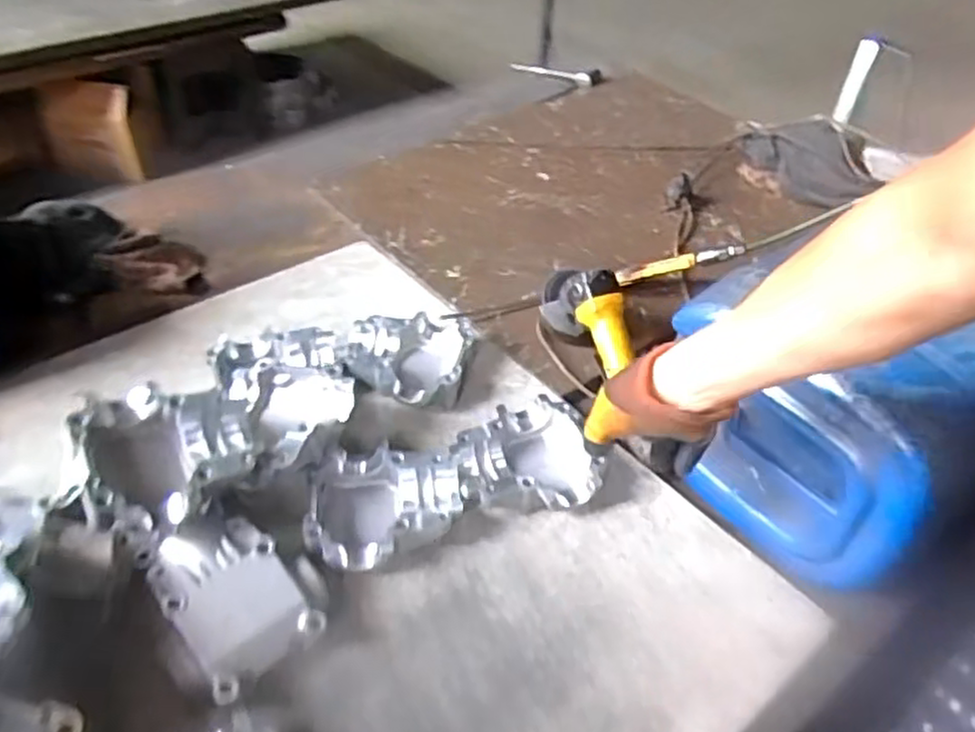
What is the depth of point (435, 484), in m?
0.705
